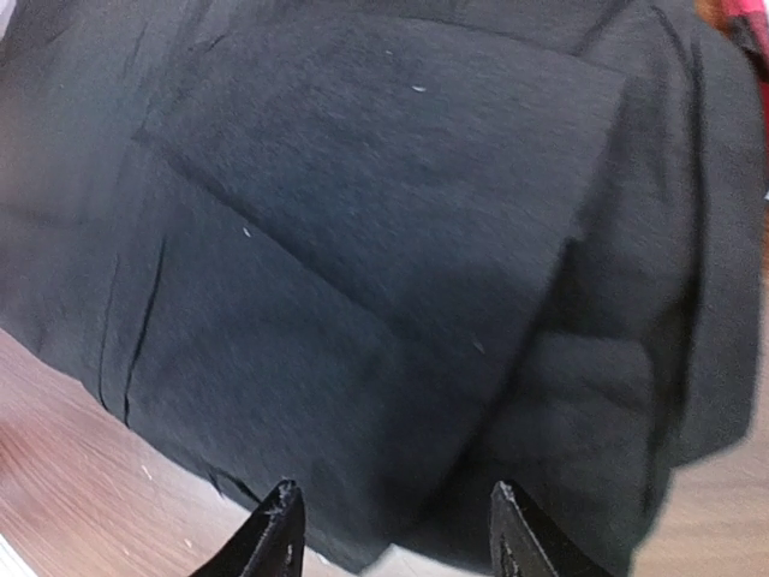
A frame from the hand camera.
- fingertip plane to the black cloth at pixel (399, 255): 5 cm
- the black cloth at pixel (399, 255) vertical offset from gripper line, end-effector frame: 5 cm up
